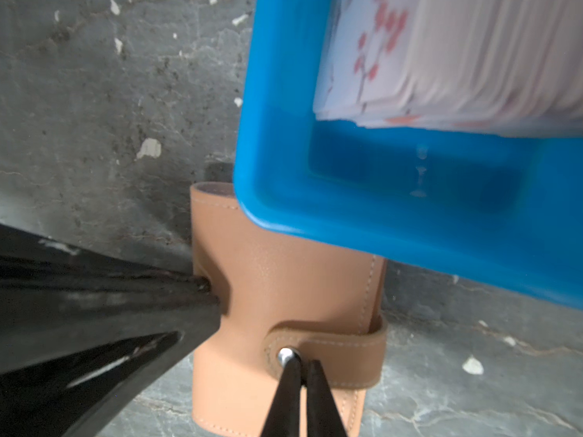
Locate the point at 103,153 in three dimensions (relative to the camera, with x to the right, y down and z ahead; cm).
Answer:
(-8.2, -2.7, 12.1)

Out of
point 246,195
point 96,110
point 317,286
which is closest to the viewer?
point 246,195

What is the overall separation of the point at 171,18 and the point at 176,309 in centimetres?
9.7

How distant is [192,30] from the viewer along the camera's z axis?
99mm

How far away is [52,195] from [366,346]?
6.21 inches

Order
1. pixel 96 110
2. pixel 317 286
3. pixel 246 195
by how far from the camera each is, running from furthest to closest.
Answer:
pixel 96 110 > pixel 317 286 > pixel 246 195

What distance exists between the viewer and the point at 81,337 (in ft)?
0.228

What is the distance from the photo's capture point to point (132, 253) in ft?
0.427

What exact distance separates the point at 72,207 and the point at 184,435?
13.0cm

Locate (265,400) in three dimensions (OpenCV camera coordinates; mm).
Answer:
(-10, 69, 106)

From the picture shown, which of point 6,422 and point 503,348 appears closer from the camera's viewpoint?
point 6,422

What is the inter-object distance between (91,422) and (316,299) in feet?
0.246

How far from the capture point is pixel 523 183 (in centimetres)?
8.0

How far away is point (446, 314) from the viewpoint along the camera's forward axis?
0.098m

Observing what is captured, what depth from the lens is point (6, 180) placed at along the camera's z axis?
0.139m

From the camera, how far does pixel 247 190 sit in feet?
0.208

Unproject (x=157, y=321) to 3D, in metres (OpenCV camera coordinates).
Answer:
(-0.041, 0.030, 0.083)

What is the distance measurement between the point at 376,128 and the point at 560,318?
0.303ft

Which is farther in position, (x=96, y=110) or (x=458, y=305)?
(x=96, y=110)

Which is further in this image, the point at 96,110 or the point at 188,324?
the point at 96,110

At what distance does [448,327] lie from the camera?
99 millimetres

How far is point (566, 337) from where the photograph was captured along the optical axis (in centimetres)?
8.9

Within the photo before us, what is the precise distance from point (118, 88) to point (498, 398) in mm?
195
